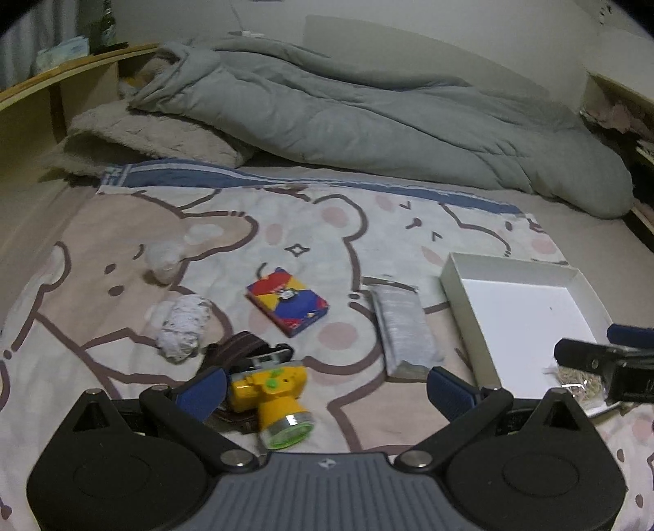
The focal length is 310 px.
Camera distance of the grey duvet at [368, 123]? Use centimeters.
65.7 centimeters
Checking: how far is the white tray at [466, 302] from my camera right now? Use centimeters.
35.3 centimeters
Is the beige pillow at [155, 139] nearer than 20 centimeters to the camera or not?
no
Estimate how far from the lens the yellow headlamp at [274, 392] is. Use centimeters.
24.6 centimeters
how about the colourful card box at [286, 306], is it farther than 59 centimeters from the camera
no
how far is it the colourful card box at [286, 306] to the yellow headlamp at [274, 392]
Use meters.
0.131 meters
